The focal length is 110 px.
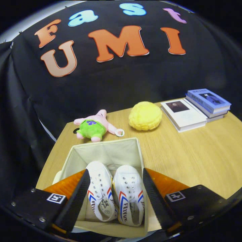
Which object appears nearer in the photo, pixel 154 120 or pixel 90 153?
pixel 90 153

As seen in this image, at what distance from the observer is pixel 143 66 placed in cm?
65.9

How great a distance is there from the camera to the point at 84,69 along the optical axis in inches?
26.15

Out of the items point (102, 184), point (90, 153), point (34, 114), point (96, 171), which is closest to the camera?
point (102, 184)

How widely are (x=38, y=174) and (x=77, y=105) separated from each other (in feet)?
2.581

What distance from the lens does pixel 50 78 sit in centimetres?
67.7

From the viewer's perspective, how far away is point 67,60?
0.612m

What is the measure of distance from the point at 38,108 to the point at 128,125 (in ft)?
2.725

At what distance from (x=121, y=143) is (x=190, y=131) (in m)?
0.367

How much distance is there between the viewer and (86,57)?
0.612 m

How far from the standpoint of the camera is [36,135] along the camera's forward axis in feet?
2.483

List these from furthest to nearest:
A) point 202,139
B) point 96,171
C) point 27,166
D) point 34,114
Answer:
1. point 34,114
2. point 27,166
3. point 202,139
4. point 96,171

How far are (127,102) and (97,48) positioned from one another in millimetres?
519

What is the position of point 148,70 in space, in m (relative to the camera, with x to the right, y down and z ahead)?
(0.190, -0.405, 0.675)

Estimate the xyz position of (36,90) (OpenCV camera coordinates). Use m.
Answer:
(-0.729, -0.313, 0.720)

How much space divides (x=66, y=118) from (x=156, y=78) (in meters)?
0.827

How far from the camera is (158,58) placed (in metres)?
0.619

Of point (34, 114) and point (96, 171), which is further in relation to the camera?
point (34, 114)

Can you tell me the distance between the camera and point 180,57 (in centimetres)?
59.4

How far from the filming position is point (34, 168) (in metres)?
0.648

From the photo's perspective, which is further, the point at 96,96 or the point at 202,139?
the point at 96,96

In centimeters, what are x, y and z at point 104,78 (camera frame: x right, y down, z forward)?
(-11.5, -34.2, 71.2)

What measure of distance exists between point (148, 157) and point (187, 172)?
165mm
